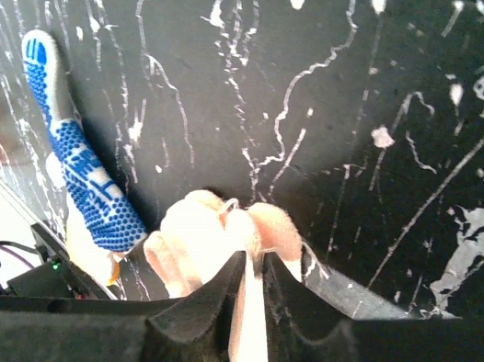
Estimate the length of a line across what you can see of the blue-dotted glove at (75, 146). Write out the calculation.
Physical span: about 15.7 cm
Edges: (23, 39), (126, 251)
Span in the image = sqrt((126 - 23)^2 + (251 - 39)^2) = 236 px
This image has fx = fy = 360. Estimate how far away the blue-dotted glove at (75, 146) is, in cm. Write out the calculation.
Distance = focal length * physical span / span in the image = 360 * 15.7 / 236 = 23.9 cm
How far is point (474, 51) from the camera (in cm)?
8.3
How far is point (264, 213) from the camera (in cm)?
15.1
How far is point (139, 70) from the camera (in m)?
0.179
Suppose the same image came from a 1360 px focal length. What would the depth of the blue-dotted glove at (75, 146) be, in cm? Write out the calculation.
Distance = focal length * physical span / span in the image = 1360 * 15.7 / 236 = 90.5 cm
